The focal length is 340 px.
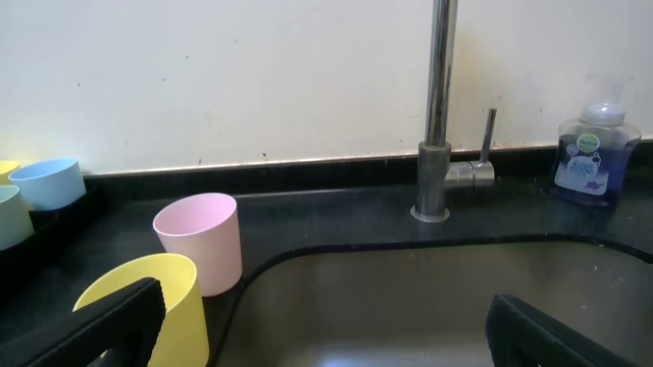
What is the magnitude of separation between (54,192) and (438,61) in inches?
19.90

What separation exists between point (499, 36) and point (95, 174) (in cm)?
61.0

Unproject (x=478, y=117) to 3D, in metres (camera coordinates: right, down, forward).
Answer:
(0.218, -0.098, 0.474)

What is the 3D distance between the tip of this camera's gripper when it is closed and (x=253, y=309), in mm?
276

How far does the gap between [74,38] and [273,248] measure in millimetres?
377

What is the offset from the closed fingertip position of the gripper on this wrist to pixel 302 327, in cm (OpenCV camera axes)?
(-2.7, 13.5, 30.4)

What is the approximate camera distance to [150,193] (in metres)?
0.509

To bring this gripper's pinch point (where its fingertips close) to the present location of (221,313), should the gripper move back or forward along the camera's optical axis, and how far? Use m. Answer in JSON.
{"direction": "forward", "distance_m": 0.208}

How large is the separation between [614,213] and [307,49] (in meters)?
0.428

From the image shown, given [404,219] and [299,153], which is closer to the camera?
[404,219]

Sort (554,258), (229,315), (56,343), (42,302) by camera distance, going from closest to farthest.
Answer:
1. (56,343)
2. (229,315)
3. (42,302)
4. (554,258)

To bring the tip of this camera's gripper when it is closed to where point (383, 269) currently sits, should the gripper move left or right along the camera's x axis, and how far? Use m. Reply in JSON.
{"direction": "right", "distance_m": 0.068}

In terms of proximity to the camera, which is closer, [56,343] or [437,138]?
[56,343]

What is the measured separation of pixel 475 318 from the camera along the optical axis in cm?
41.7

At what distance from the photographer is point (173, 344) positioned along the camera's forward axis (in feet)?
0.701

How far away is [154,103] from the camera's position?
46.4 cm

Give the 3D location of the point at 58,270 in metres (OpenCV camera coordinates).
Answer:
(-0.309, 0.098, 0.385)

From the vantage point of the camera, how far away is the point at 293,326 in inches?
15.60

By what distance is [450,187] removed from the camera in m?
0.394

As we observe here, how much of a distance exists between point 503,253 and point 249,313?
11.40 inches

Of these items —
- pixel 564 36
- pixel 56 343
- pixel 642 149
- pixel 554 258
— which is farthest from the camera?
pixel 642 149

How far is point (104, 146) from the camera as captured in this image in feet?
1.614

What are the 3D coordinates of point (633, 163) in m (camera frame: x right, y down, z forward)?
(0.451, -0.034, 0.486)

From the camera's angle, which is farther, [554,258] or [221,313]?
[554,258]

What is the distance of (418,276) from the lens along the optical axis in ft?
1.298

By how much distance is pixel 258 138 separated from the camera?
48.3 centimetres

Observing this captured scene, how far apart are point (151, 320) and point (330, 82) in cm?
40.4
